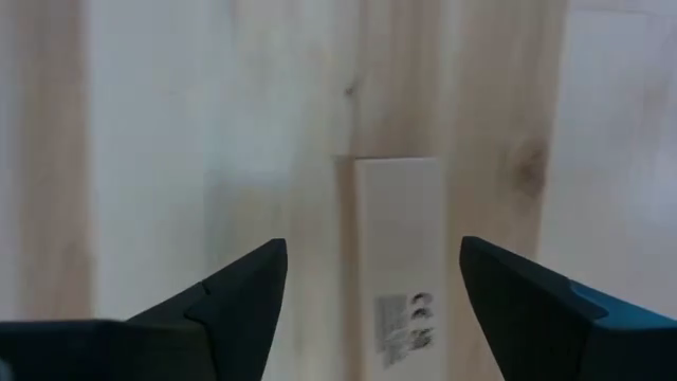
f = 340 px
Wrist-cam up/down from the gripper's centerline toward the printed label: Down
